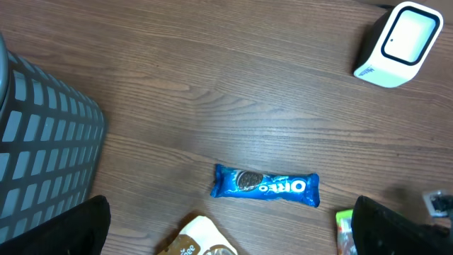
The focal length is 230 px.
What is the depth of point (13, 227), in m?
0.222
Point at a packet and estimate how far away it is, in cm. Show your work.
Location: (239, 183)
Edge pixels: (215, 180), (318, 190)
Size in the image = √((318 − 215)² + (190 − 180)²) = 103 px
Physical size ≈ 18.4 cm
Depth = focal length × physical size / size in the image = 230 × 18.4 / 103 = 41.1 cm
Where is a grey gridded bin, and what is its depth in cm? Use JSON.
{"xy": [52, 120], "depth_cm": 23.9}
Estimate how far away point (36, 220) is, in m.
0.255
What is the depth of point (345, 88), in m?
0.456
